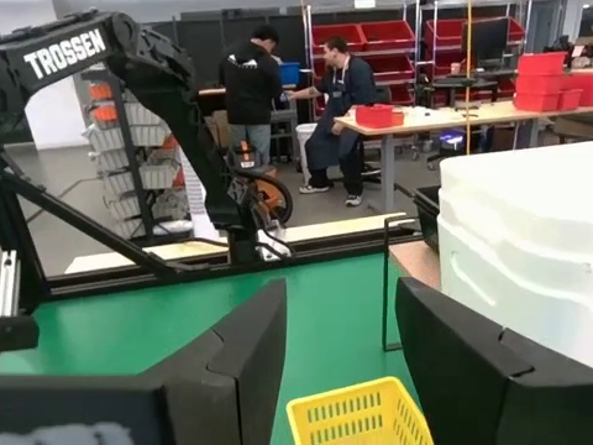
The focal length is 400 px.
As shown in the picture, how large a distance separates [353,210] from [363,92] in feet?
2.850

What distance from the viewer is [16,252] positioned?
0.635m

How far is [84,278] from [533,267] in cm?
72.0

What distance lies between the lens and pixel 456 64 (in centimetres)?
352.1

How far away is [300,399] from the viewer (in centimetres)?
36.0

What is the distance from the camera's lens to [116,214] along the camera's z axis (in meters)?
2.579

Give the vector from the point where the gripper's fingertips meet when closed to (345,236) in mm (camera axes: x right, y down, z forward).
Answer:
(84, 9, 678)

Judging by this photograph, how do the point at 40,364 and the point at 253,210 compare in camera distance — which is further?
the point at 253,210

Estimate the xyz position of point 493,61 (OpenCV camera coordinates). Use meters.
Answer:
(1.715, -1.402, 3.428)

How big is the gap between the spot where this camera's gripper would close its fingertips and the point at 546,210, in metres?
0.150

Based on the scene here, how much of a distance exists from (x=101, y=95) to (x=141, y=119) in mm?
243

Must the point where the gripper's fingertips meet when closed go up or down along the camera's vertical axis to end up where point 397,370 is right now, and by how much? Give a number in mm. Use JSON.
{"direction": "down", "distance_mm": 155}

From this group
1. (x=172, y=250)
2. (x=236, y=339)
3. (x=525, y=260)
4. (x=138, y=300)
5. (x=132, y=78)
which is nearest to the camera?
(x=236, y=339)

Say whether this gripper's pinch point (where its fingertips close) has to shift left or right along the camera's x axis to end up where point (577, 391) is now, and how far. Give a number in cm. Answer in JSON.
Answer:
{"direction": "right", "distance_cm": 2.0}

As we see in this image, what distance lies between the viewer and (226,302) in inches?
24.88

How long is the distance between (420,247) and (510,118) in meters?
2.446

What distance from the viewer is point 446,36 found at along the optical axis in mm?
3595

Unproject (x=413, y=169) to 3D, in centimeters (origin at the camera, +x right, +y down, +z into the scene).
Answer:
(103.9, -46.6, 353.5)

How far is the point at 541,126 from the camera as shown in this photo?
291.7cm

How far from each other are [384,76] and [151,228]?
7.794ft

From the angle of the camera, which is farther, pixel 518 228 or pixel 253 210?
pixel 253 210

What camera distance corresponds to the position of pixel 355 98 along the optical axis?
2786 mm

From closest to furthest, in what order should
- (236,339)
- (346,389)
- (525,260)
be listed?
(236,339)
(525,260)
(346,389)

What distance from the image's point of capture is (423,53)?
3.610 m

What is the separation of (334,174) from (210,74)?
60.12 inches

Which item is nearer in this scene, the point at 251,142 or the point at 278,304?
the point at 278,304

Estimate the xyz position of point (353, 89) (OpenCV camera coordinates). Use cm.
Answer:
(40.0, -92.3, 276.9)
